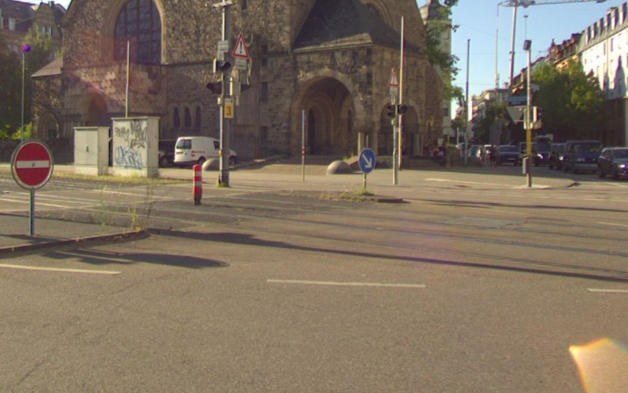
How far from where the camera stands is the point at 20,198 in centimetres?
1655

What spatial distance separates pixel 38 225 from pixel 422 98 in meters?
37.6

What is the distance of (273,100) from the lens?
4369 cm

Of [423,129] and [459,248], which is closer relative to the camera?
[459,248]

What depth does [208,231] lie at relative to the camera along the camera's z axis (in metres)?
10.8

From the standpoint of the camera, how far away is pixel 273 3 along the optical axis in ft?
142

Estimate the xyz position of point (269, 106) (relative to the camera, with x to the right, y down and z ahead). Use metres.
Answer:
(-2.76, -5.37, 43.92)

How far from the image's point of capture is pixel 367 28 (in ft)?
139

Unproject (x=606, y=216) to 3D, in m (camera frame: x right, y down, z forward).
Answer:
(5.52, 0.30, 15.25)

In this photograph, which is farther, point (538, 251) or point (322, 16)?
point (322, 16)

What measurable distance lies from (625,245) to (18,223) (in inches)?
335

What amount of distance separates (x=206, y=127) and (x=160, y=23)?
8655 mm

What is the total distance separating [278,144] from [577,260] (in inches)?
1395

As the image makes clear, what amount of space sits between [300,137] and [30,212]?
3221 cm

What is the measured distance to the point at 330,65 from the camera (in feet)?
136

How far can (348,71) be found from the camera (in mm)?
40999

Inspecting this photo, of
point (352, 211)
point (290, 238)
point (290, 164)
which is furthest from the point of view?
point (290, 164)

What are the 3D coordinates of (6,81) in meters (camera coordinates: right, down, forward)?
(-24.00, -8.63, 52.13)

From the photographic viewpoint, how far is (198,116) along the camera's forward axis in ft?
156

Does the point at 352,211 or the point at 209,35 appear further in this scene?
the point at 209,35

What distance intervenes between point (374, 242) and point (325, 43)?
3310cm

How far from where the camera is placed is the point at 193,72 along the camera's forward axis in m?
47.1

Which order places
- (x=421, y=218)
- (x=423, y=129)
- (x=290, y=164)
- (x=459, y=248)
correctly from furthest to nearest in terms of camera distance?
(x=423, y=129) → (x=290, y=164) → (x=421, y=218) → (x=459, y=248)
